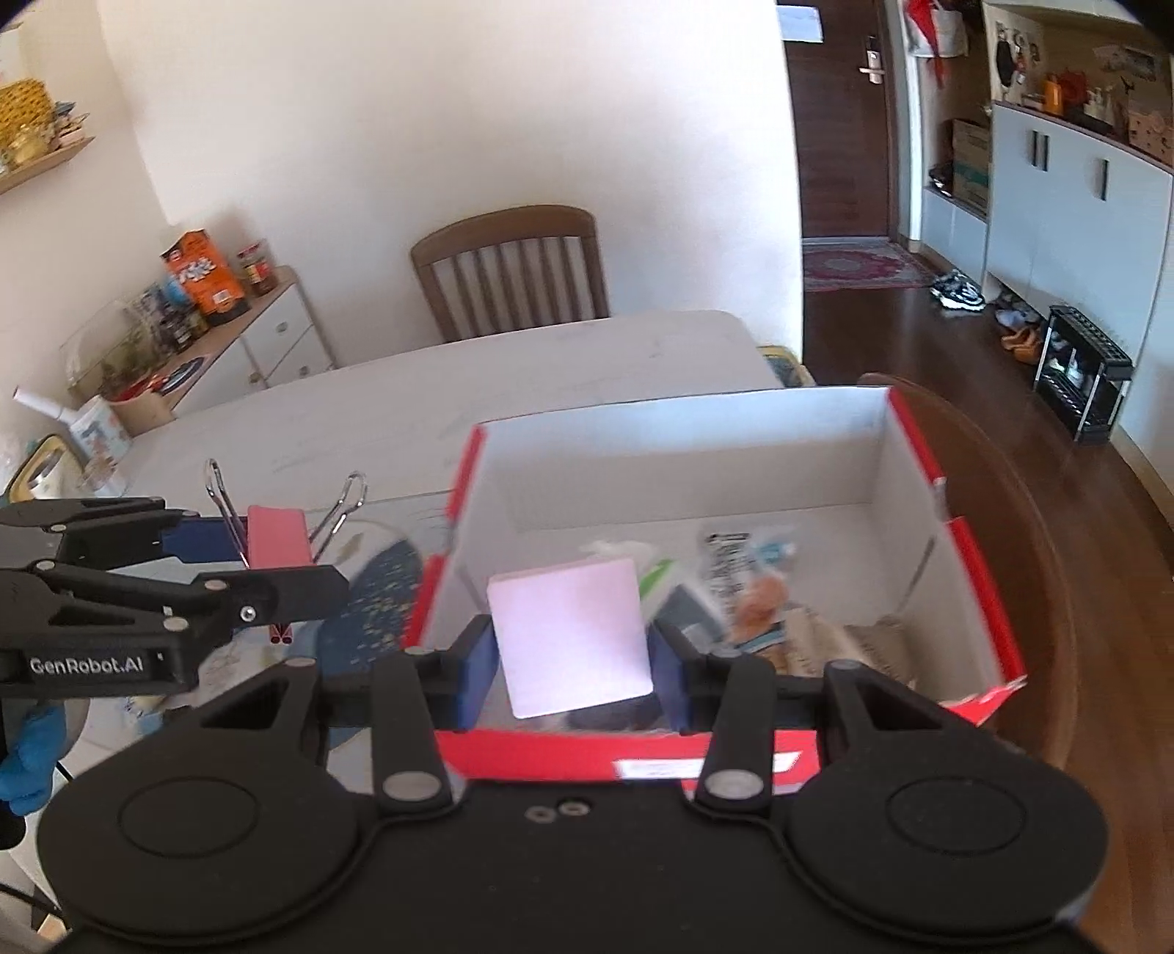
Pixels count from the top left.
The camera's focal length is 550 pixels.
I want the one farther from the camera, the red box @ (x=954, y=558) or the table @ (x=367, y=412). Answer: the table
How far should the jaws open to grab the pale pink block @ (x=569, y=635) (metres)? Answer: 0.039 m
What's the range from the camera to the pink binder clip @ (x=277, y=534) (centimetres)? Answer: 17.7 cm
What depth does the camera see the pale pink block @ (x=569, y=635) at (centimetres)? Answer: 13.9 cm
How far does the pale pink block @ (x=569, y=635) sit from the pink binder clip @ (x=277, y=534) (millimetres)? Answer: 115 mm
